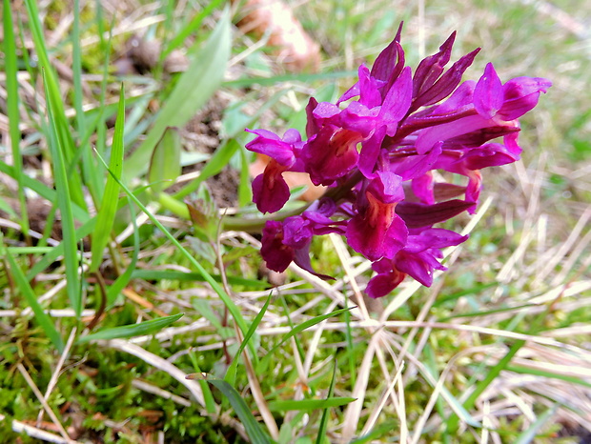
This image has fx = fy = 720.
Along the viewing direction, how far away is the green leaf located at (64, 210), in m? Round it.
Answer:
0.14 metres
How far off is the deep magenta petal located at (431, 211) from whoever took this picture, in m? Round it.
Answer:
0.15 metres
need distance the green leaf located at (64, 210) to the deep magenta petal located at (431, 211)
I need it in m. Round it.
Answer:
0.07 metres
